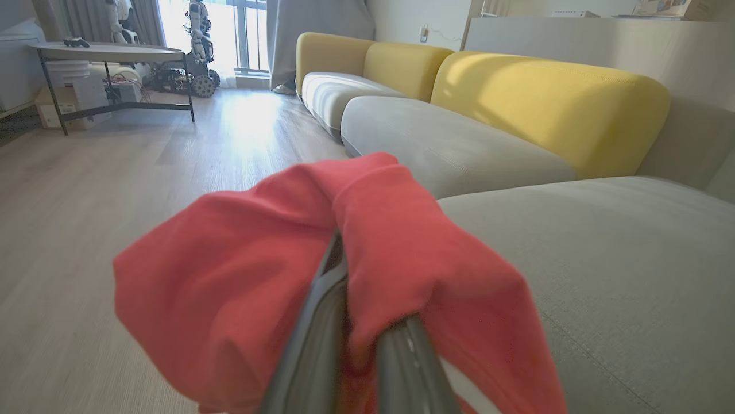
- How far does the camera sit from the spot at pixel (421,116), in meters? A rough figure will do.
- 1.28 m
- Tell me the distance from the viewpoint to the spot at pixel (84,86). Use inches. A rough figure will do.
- 62 in
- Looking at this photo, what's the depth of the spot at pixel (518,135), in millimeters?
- 1260 mm
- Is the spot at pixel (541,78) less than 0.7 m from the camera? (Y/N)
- N
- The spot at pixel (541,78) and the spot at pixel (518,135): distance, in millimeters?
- 249 mm
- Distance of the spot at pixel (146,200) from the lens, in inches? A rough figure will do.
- 42 in
